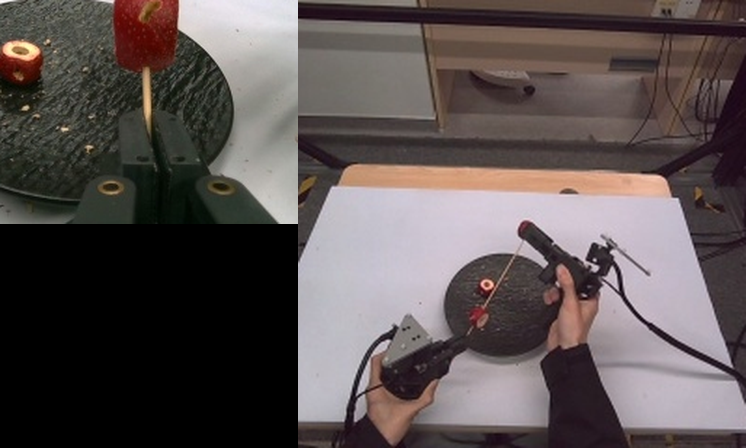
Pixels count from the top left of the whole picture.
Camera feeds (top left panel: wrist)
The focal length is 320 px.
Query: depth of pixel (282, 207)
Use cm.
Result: 19.4 cm
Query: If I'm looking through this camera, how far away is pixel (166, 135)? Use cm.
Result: 9.0 cm
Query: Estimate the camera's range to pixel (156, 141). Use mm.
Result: 91 mm
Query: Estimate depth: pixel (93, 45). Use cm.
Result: 25.7 cm
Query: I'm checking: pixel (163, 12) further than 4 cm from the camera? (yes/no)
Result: Yes
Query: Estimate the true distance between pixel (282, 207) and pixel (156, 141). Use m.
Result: 0.137 m
